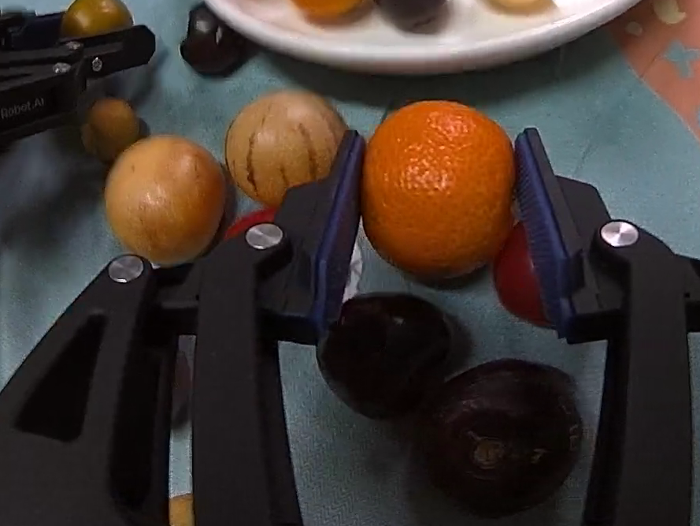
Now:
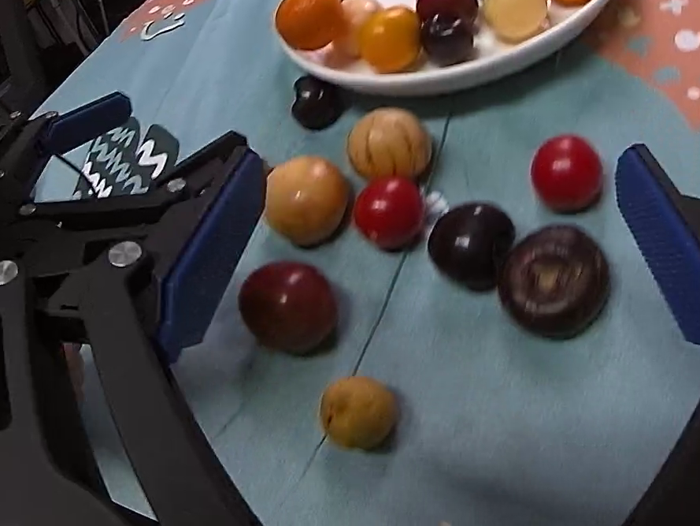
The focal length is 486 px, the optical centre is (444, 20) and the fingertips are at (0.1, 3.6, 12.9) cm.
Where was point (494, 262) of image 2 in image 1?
[415, 390]
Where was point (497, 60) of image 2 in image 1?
[474, 45]
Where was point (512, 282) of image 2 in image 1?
[436, 430]
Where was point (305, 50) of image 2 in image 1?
out of view
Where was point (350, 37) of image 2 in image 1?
out of view
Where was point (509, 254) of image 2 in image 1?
[437, 386]
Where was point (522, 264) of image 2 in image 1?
[454, 414]
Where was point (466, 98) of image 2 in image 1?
[420, 87]
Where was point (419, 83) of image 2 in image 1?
[350, 59]
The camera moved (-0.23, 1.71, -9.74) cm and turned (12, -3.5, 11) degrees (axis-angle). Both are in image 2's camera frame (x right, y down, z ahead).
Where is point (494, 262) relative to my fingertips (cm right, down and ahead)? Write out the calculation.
Same point in image 1: (415, 390)
Lens distortion: too large to triangulate
Depth by eye: about 16.7 cm
Right of the camera: about 1.9 cm
Down from the camera: about 9.1 cm
From the fingertips = (right, down, depth) - fingertips = (1.9, 9.1, 16.7) - (0.1, 3.6, 12.9) = (1.8, 5.5, 3.8) cm
Is that point where the fingertips would close? no
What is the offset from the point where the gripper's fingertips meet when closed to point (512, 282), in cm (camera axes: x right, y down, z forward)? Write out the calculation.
Same point in image 1: (436, 430)
Lens distortion: too large to triangulate
Depth by eye: about 15.5 cm
Right of the camera: about 2.5 cm
Down from the camera: about 9.4 cm
From the fingertips = (right, down, depth) - fingertips = (2.5, 9.4, 15.5) - (0.1, 3.6, 12.9) = (2.4, 5.8, 2.6) cm
Is that point where the fingertips would close? no
